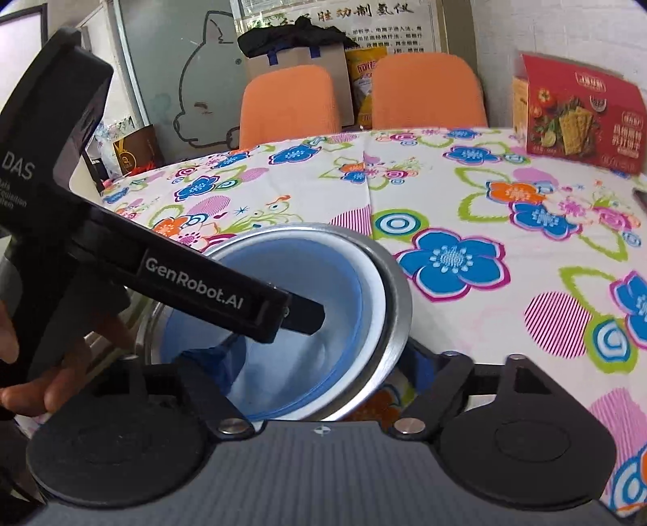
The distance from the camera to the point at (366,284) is 12 cm.
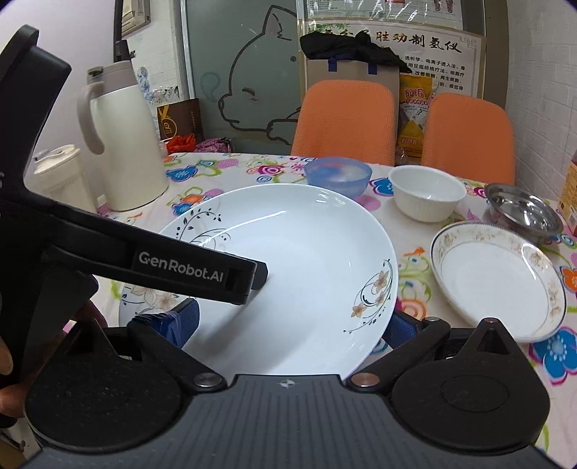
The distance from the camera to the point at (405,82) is 101 cm.
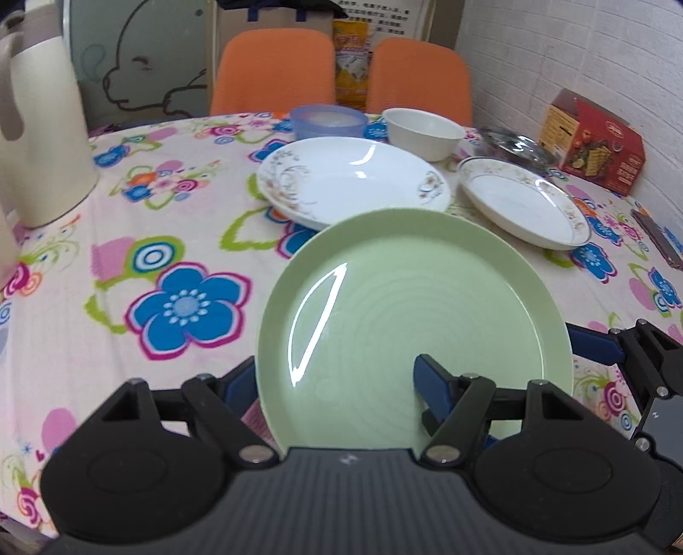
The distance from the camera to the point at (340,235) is 16 cm.
